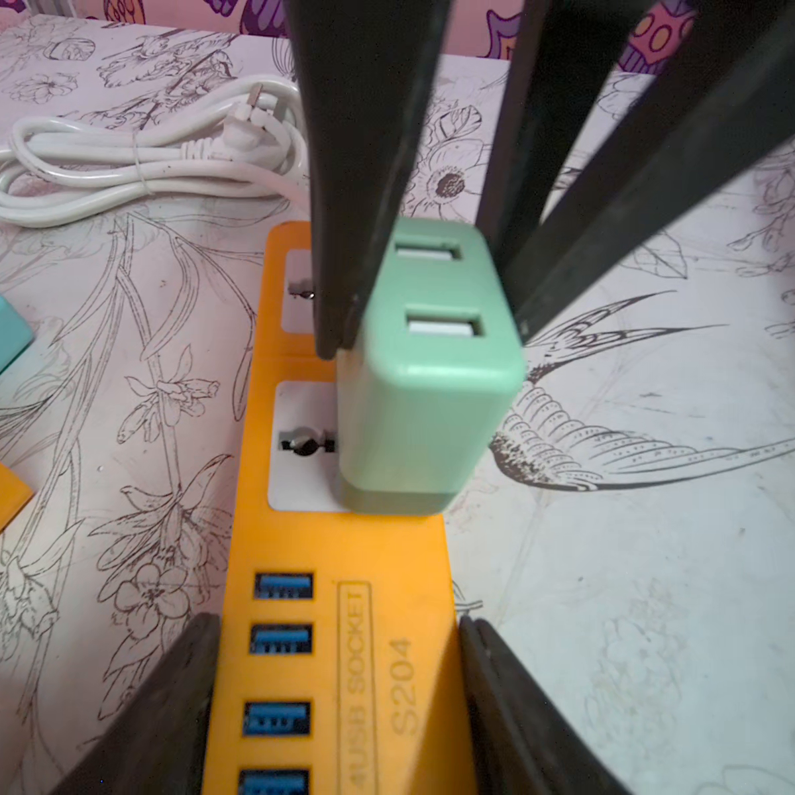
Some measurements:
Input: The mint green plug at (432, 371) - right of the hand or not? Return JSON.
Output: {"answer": true}
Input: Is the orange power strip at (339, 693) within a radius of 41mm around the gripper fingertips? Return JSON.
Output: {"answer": true}
